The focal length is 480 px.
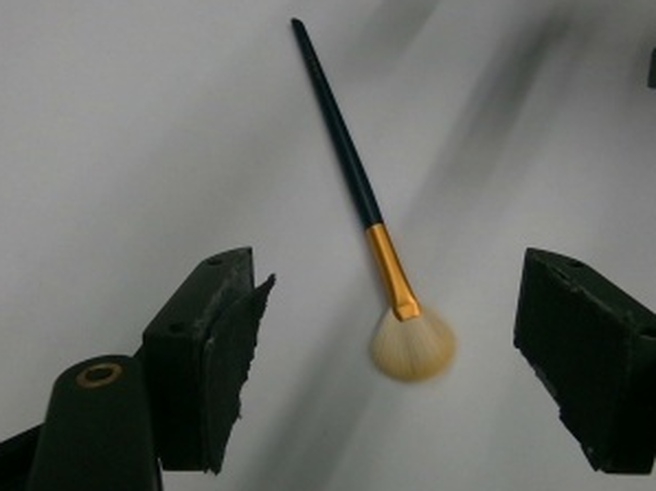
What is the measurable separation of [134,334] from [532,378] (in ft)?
0.431

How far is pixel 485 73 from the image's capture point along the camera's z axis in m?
0.215

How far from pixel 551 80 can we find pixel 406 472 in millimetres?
184

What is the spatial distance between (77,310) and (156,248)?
0.031 metres

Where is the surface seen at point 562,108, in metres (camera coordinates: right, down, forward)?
(0.106, -0.062, 0.211)

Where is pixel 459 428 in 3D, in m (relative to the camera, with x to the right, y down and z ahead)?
(0.042, 0.059, 0.149)

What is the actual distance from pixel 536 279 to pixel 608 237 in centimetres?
11.7

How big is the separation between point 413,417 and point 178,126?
137 mm

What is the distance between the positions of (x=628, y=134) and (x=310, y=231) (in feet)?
0.504

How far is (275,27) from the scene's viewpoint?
21.5 cm

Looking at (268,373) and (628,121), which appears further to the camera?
(628,121)

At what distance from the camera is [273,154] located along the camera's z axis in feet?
0.608

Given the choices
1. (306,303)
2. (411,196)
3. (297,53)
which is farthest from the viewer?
(297,53)

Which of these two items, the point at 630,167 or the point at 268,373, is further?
the point at 630,167

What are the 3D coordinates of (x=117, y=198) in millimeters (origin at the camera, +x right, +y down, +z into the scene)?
(-74, -17, 171)

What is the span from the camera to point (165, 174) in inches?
6.97

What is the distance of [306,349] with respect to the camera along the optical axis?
0.155 m

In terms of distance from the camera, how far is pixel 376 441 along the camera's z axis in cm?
14.5

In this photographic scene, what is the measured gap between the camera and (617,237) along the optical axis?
0.609ft

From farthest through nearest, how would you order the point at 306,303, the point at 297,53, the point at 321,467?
the point at 297,53, the point at 306,303, the point at 321,467

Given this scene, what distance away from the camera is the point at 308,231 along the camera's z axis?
17.3cm

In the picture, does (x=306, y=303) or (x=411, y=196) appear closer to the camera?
(x=306, y=303)

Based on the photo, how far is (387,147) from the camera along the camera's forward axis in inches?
7.57
